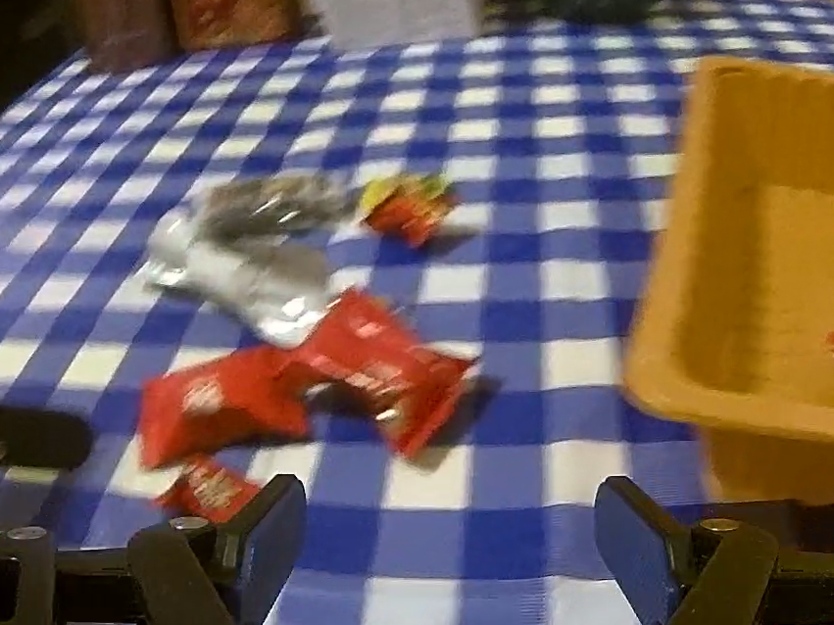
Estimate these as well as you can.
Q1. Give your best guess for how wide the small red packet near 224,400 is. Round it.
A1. approximately 3 centimeters

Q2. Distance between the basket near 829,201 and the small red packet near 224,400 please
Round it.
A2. approximately 32 centimeters

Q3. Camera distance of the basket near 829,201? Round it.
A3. approximately 36 centimeters

